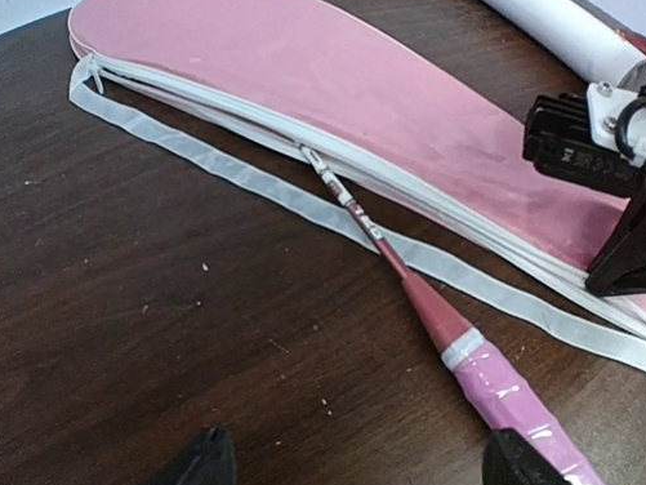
One person says the pink racket handle at <494, 388> is left of the white strap at <609, 343> in the camera view; another says right. Which word did the mistaken person use: right or left?
=> right
If the picture were rotated 90 degrees to the left, would the white strap at <609, 343> sit above or below the pink racket handle at <494, 388>?
=> above
